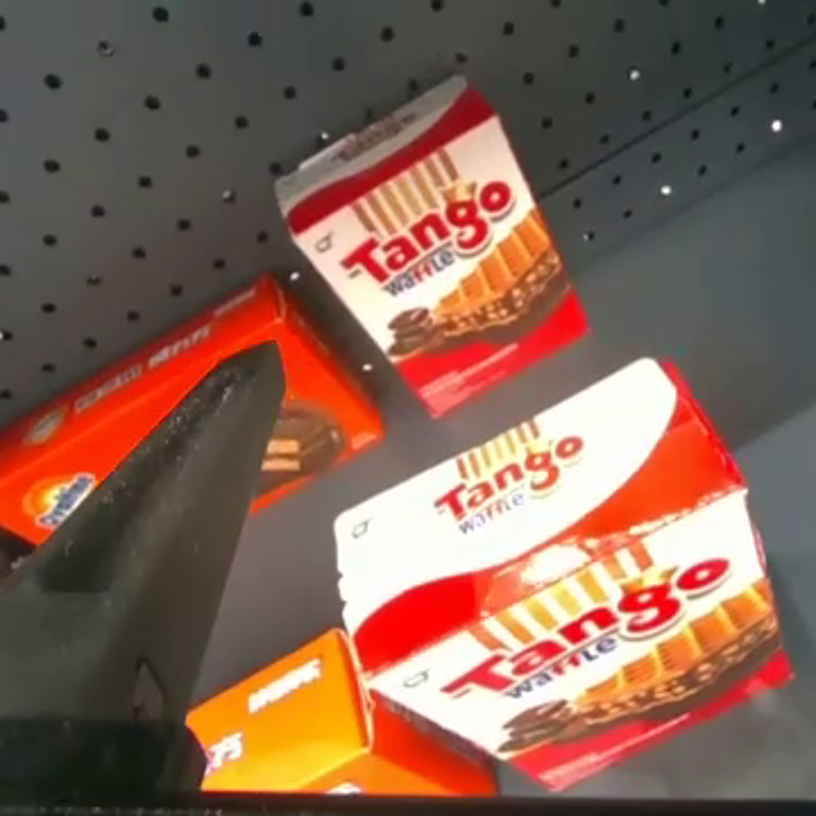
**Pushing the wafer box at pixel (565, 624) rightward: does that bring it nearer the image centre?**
no

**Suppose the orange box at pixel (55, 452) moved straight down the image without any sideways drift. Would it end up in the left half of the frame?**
yes

